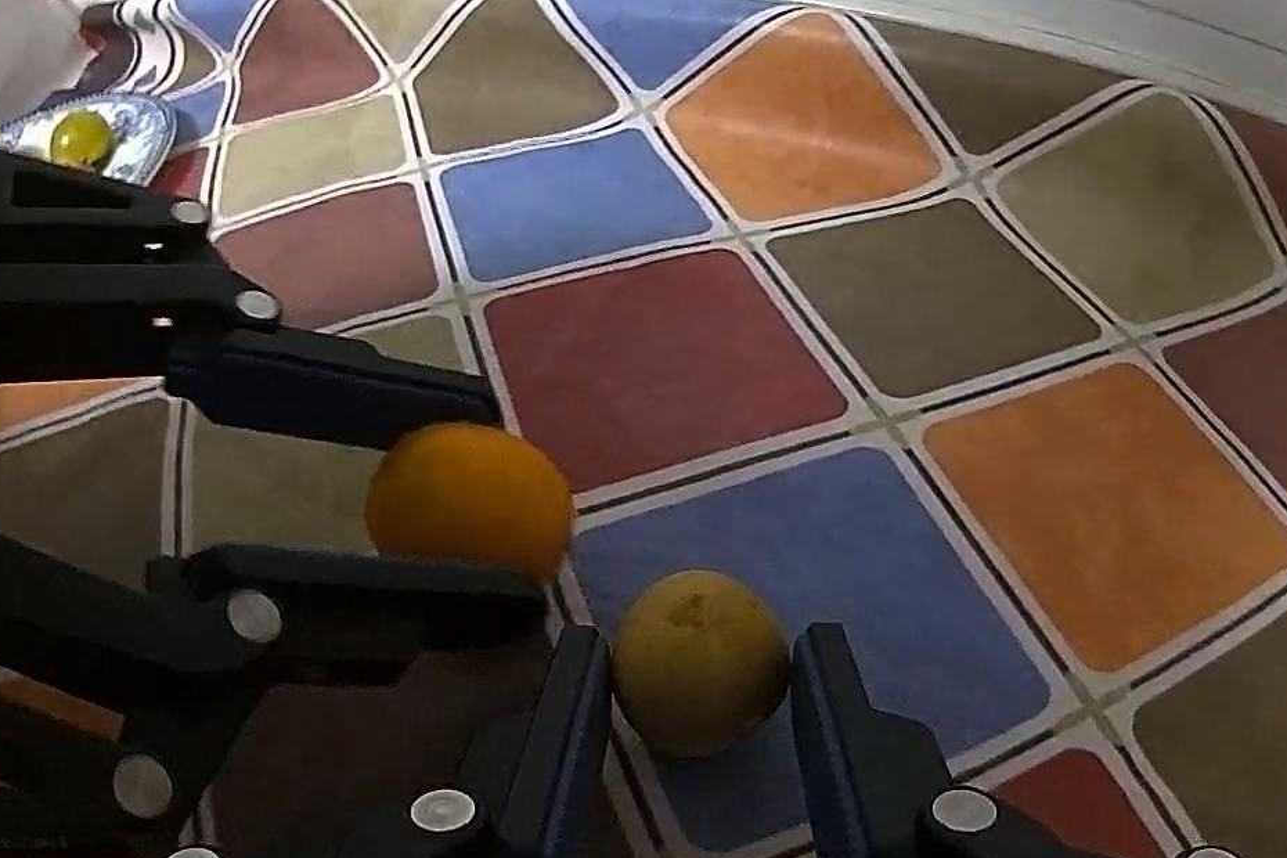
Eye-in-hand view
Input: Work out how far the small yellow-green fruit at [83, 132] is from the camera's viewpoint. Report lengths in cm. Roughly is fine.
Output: 26 centimetres.
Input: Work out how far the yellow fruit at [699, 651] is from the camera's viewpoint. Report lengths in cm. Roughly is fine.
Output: 11 centimetres.
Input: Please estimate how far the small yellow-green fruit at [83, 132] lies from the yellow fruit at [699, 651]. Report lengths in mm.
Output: 325 millimetres.
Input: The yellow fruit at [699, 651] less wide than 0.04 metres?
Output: Yes.
